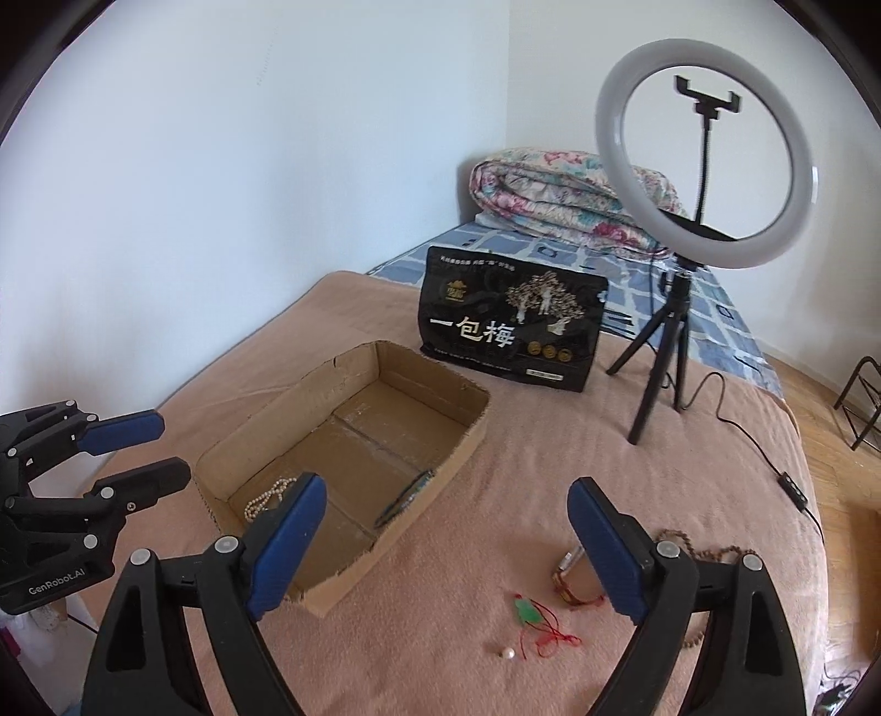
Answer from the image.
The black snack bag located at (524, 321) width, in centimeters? 15.1 cm
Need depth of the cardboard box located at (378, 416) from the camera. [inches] 14.6 in
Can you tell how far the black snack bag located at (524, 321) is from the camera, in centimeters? 41.1 cm
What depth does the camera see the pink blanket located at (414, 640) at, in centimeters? 20.1 cm
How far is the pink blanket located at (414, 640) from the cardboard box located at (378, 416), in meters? 0.237 m
